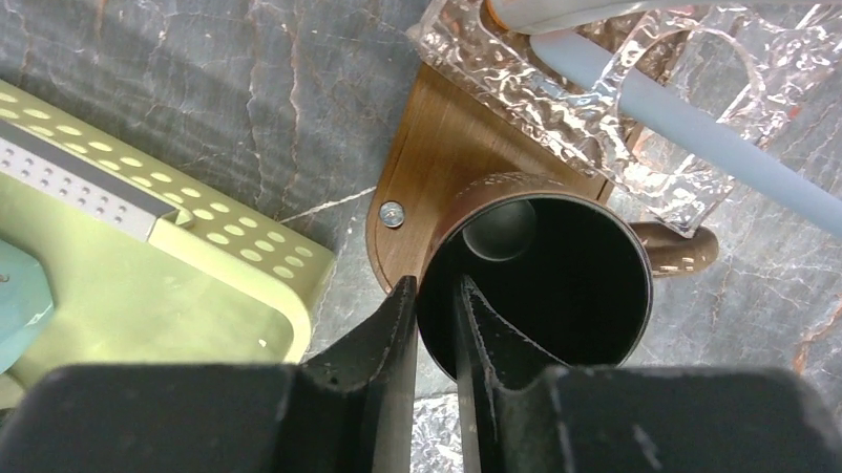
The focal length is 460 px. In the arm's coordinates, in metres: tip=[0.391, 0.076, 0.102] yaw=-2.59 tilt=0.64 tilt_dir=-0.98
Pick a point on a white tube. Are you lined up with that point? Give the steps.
White tube: at (565, 50)
Going straight down, the gripper lands at: (441, 234)
Error right in the picture: about 0.034 m
Error up in the picture: about 0.070 m
Picture right, in the arm's axes = (cos(yaw), sin(yaw)) = (cos(-2.59), sin(-2.59)) = (-0.852, -0.524)
Picture up, in the arm's axes = (-sin(yaw), cos(yaw)) = (0.524, -0.852)
Move = error right * picture right + error up * picture up = 0.034 * (-0.852, -0.524) + 0.070 * (0.524, -0.852) = (0.008, -0.077) m
Goal = tip + move = (0.391, 0.076) + (0.008, -0.077) = (0.399, -0.001) m
Length of the move = sqrt(0.008^2 + (-0.077)^2) = 0.077 m
Lined up (within 0.02 m)? 0.077 >= 0.02, so no
